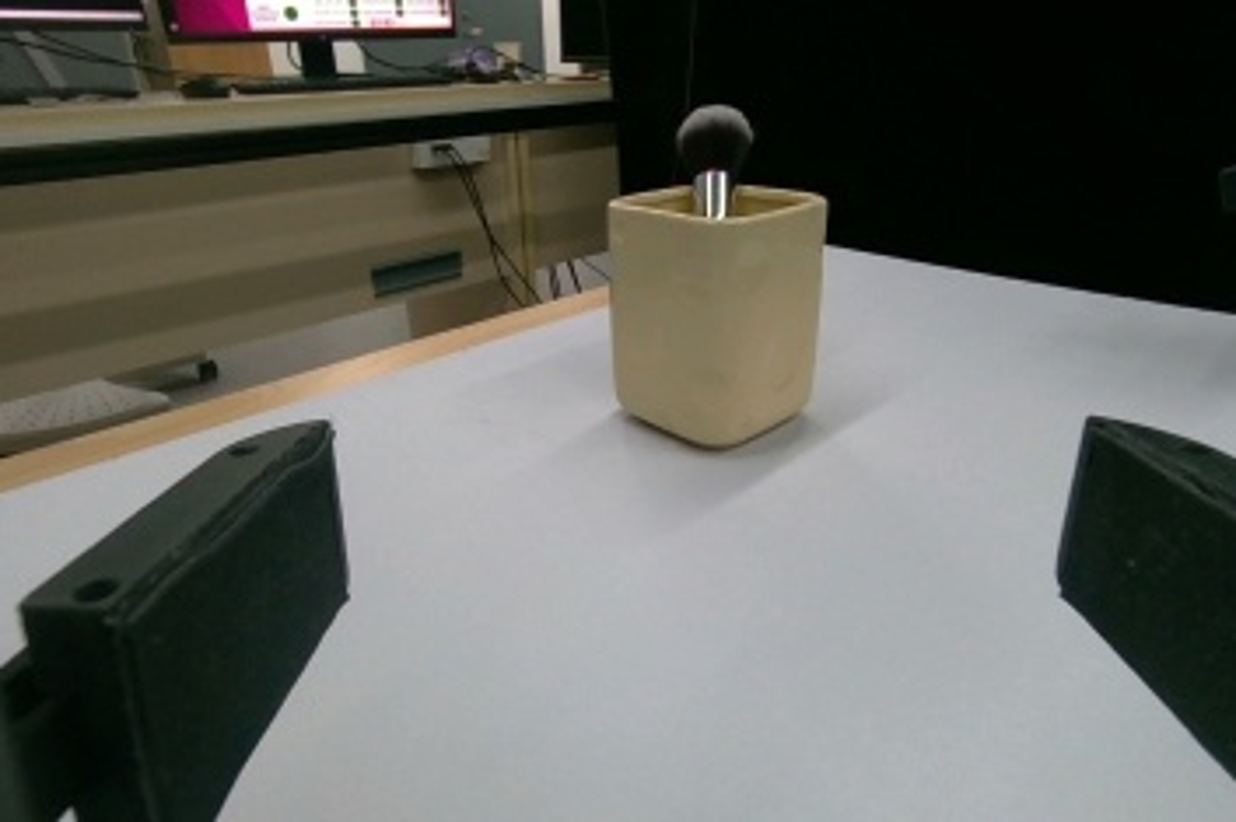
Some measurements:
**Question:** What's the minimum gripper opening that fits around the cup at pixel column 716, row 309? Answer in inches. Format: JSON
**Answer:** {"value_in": 3.8}

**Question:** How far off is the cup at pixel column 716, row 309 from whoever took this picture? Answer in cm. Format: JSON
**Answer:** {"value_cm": 32.5}

